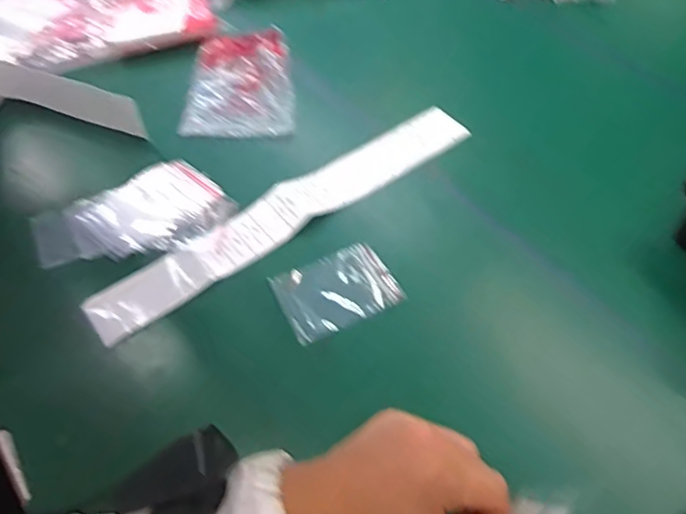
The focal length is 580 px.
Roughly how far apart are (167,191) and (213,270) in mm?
126

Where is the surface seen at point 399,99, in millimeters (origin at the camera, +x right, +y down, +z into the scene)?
(79, -222, 816)

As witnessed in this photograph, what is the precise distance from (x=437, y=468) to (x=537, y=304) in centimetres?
31.9

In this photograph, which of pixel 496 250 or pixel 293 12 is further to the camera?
pixel 293 12

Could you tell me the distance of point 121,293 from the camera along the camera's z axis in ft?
1.739

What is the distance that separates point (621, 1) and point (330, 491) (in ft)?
2.628

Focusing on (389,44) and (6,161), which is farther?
(389,44)

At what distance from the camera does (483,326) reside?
0.572 meters

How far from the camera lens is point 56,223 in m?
0.582

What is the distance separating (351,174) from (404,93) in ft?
0.834

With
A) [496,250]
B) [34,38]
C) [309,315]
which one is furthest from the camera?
[34,38]

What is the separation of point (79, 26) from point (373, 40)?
39.6 centimetres

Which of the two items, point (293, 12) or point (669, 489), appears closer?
point (669, 489)

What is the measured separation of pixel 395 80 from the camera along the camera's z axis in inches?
32.23

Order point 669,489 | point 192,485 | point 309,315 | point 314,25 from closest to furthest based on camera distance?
point 192,485
point 669,489
point 309,315
point 314,25

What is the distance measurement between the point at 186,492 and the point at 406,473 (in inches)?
4.68

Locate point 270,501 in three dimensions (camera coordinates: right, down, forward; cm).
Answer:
(-4.0, 13.3, 32.2)

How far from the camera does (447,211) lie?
2.219 ft

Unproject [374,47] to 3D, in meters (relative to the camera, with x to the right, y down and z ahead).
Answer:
(0.045, -0.299, 0.823)

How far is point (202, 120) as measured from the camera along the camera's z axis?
2.194 ft

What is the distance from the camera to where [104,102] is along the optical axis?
645 mm

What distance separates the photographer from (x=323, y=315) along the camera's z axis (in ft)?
1.698

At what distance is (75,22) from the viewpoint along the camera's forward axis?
760mm
